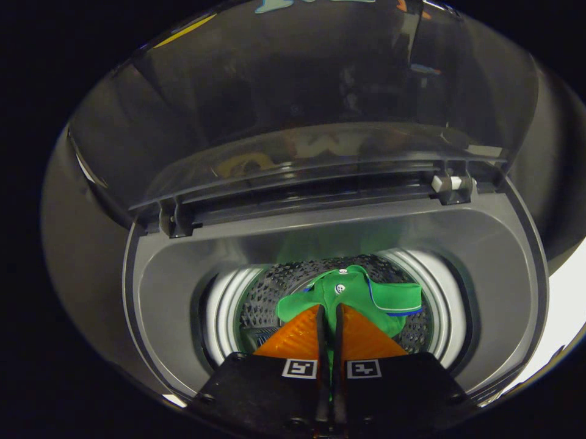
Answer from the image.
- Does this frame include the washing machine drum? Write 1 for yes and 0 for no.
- 1
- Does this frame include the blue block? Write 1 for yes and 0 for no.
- 0
